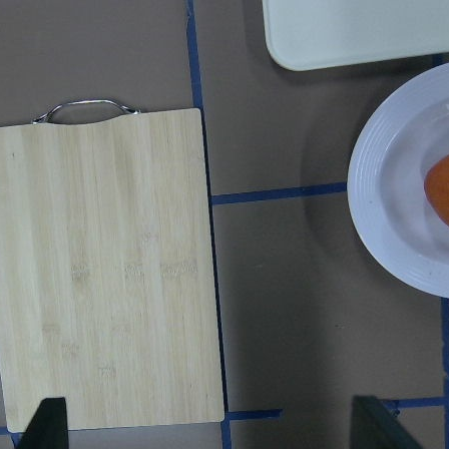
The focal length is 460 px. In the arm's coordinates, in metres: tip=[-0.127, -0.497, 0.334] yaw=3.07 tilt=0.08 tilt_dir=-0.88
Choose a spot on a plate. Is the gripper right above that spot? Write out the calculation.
Plate: pixel (434, 115)
Where the gripper would land: (200, 279)
Error right in the image ≈ 0.227 m
Error up in the image ≈ 0.158 m
Image right, in the arm's axes = (cos(yaw), sin(yaw)) = (cos(3.07), sin(3.07)) = (-0.997, 0.072)
Image up, in the arm's axes = (-sin(yaw), cos(yaw)) = (-0.072, -0.997)
Move = error right × image right + error up × image up = 0.227 × (-0.997, 0.072) + 0.158 × (-0.072, -0.997) = (-0.238, -0.141) m
New position = tip + move = (-0.127, -0.497) + (-0.238, -0.141) = (-0.365, -0.638) m
Distance to move = √((-0.238)² + (-0.141)²) = 0.277 m
Lined up (within 0.02 m)? 0.277 ≥ 0.02, so no
